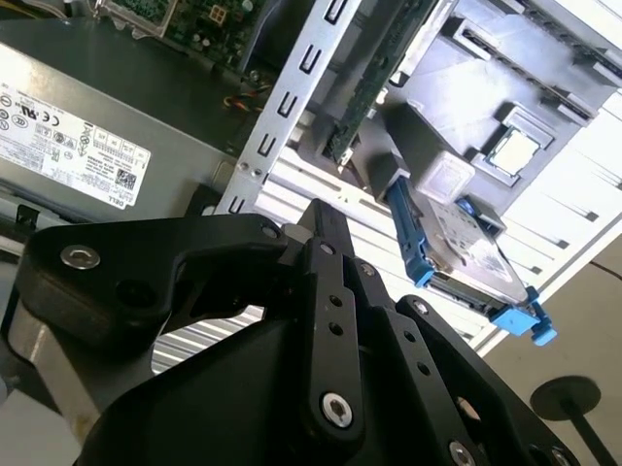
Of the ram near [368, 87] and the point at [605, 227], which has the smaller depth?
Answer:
The ram near [368, 87]
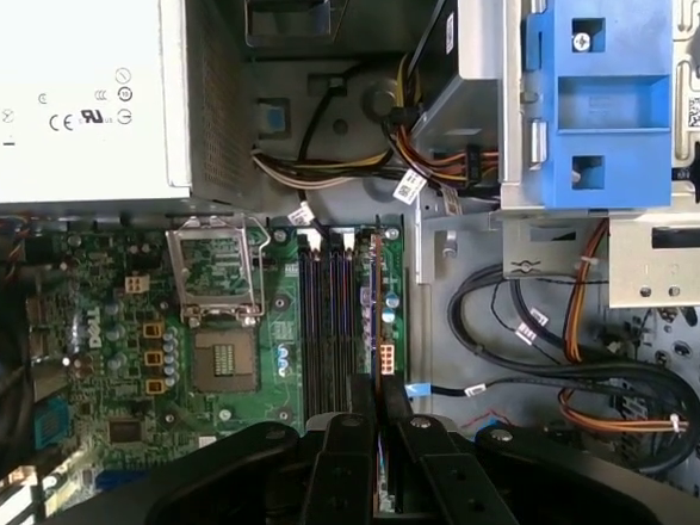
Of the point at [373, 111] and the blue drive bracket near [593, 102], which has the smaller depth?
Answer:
The blue drive bracket near [593, 102]
